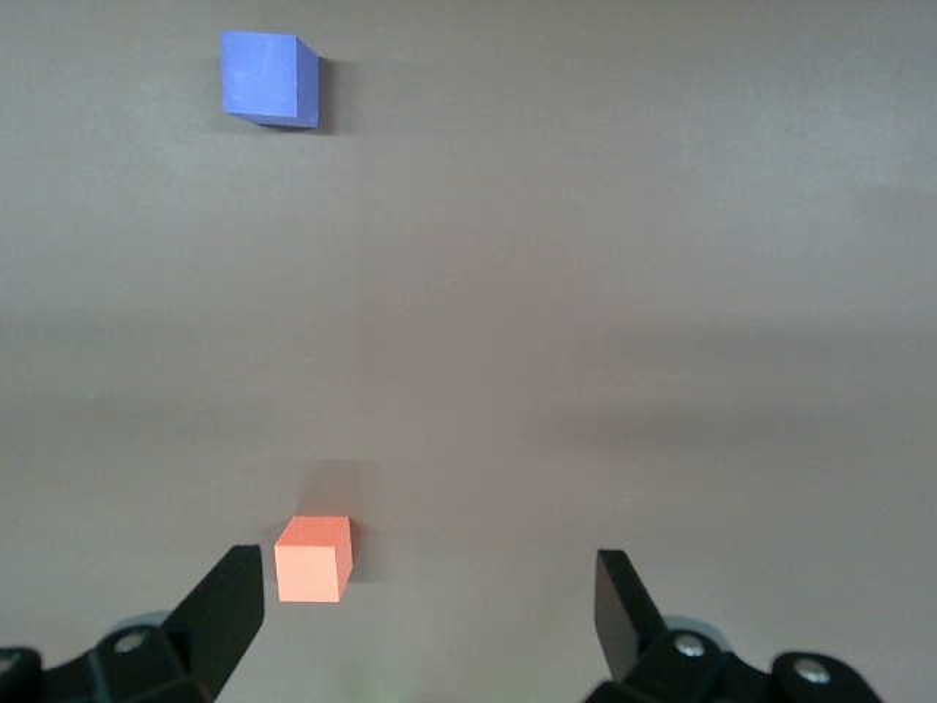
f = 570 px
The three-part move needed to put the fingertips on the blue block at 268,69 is 147mm left, 250mm up and 313mm forward.
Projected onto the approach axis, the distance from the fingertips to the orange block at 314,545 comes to 373mm.
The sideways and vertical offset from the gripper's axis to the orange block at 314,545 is 141mm left and 172mm down.
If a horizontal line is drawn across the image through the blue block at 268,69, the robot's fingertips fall below it.
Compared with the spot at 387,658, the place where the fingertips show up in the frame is higher.
